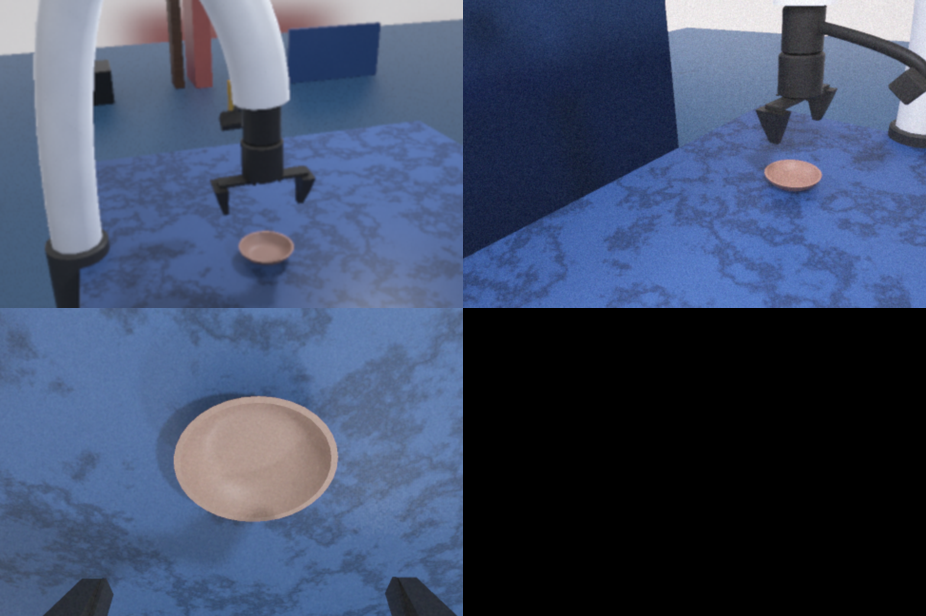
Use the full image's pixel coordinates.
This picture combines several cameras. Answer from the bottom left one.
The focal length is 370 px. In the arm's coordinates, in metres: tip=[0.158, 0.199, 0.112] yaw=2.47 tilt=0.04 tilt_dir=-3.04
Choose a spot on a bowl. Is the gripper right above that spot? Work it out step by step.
Bowl: pixel (256, 458)
Going straight down, the gripper lands at: (245, 448)
Error right in the picture ≈ 0.006 m
Error up in the picture ≈ -0.007 m
Picture right, in the arm's axes = (cos(yaw), sin(yaw)) = (cos(2.47), sin(2.47)) = (-0.783, 0.622)
Picture up, in the arm's axes = (-sin(yaw), cos(yaw)) = (-0.622, -0.783)
Move = error right × picture right + error up × picture up = 0.006 × (-0.783, 0.622) + (-0.007) × (-0.622, -0.783) = (0.000, 0.009) m
Target = tip + move = (0.158, 0.199) + (0.000, 0.009) = (0.158, 0.208) m
Length of the move = √(0.000² + 0.009²) = 0.009 m
Lined up (within 0.02 m)? 0.009 < 0.02, so yes
